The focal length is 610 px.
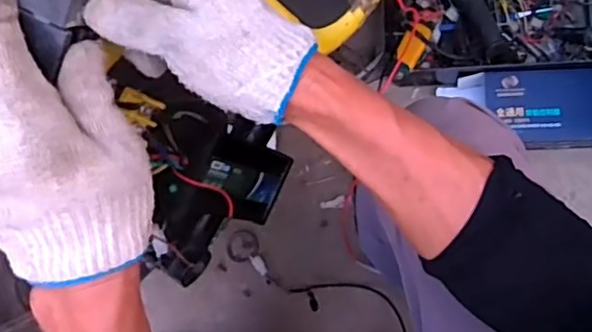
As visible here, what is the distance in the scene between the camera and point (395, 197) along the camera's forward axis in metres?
0.374

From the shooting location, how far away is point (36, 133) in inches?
13.58

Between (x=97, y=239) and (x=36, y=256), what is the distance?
35 mm

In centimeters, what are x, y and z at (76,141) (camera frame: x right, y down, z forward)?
(-11.4, -1.4, 35.6)

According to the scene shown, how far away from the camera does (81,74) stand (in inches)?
14.46

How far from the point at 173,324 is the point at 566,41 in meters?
0.714

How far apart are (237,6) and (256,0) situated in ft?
0.050

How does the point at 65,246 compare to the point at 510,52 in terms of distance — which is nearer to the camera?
the point at 65,246

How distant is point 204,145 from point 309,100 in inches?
9.87

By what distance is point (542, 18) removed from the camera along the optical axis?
874 millimetres

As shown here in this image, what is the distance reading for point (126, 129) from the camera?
1.240 ft

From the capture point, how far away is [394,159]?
0.364 metres

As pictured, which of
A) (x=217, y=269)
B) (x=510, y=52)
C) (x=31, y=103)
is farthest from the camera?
(x=217, y=269)

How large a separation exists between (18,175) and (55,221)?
0.034 metres

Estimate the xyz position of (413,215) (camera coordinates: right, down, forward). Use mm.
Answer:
(74, 31, 373)

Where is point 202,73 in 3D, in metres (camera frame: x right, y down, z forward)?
(-0.049, -0.051, 0.349)

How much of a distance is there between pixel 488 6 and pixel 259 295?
1.816ft

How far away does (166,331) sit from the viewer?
0.944m

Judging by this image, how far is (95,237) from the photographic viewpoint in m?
0.374

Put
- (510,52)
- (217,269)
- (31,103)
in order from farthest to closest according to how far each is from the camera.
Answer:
(217,269) → (510,52) → (31,103)

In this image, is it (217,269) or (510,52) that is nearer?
(510,52)

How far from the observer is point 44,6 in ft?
1.177
